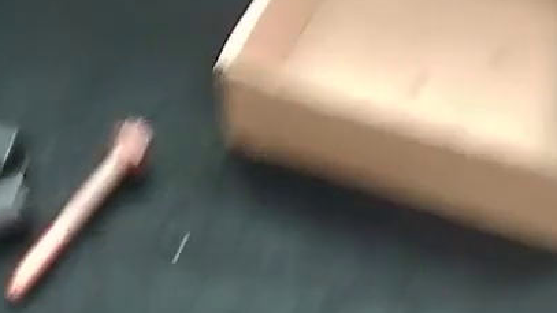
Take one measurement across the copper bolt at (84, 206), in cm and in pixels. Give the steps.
True size ≈ 9.4 cm
Endpoints: (15, 301), (147, 123)
Size in pixels = √((147 − 15)² + (301 − 123)²) = 222 px
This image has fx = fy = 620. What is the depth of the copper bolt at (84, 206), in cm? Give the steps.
Distance from the camera = focal length × true size ÷ size in pixels = 620 × 9.4 ÷ 222 = 26.3 cm
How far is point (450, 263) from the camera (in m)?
0.24
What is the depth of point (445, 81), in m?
0.30
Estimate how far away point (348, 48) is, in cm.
31.5
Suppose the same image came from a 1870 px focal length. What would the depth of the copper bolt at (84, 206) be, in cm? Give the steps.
Distance from the camera = focal length × true size ÷ size in pixels = 1870 × 9.4 ÷ 222 = 79.2 cm
